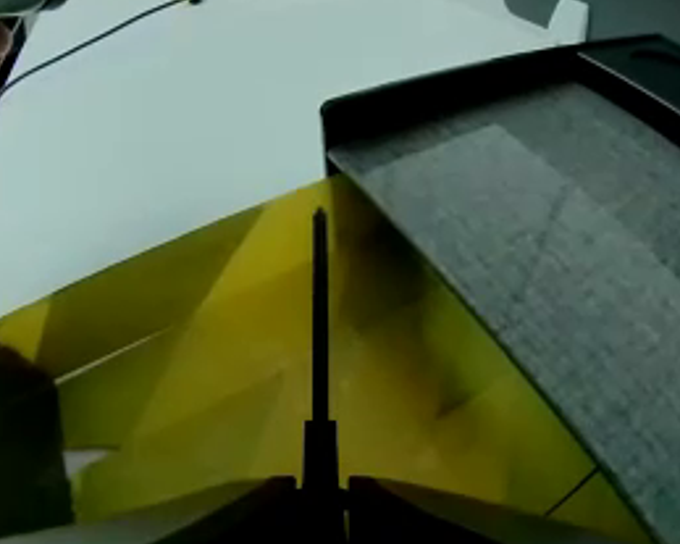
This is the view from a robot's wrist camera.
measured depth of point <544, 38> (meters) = 0.370
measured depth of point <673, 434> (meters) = 0.076
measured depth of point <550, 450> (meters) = 0.127
